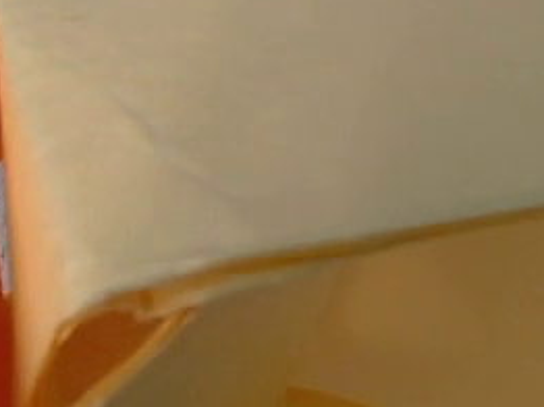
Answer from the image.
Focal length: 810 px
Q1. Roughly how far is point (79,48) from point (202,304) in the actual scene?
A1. 2.4 centimetres

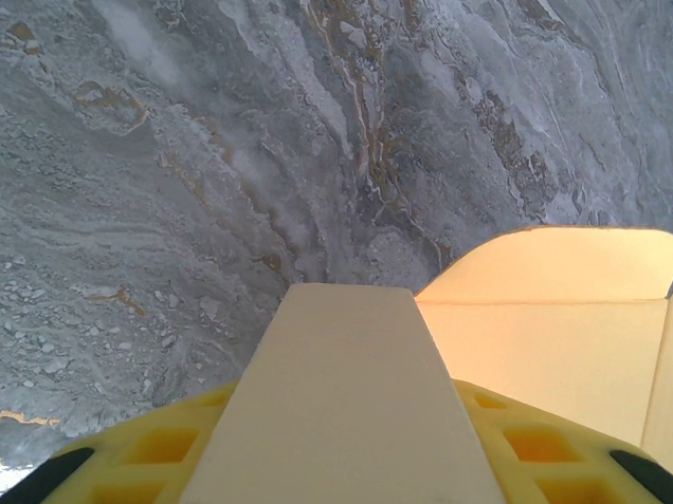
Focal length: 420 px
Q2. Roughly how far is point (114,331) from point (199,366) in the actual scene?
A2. 3.8 centimetres

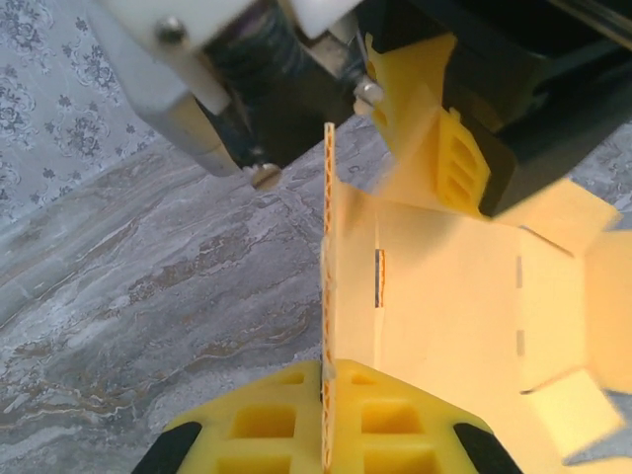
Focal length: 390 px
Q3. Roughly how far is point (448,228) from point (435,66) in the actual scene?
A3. 7.2 centimetres

